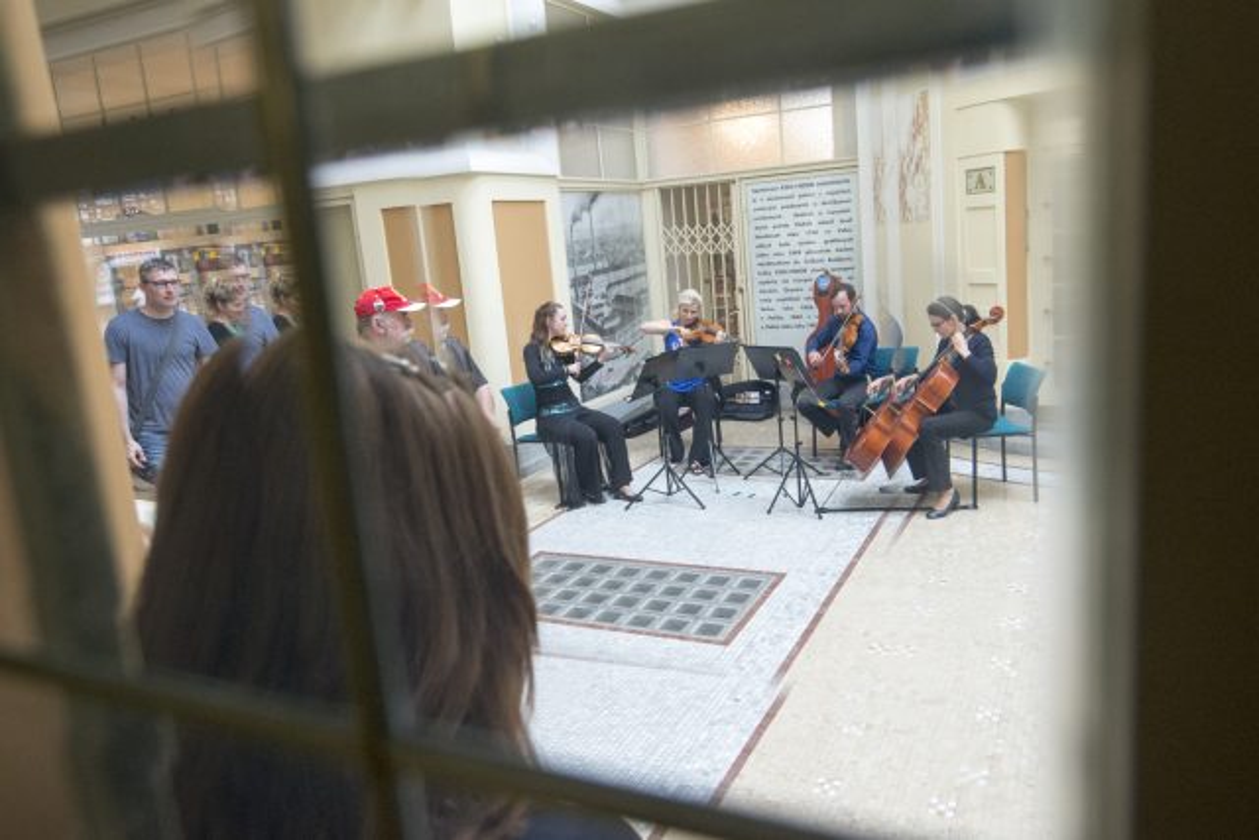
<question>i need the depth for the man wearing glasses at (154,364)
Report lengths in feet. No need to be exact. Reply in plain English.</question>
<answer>Looking through the camera, the man wearing glasses at (154,364) is about 16 feet away.</answer>
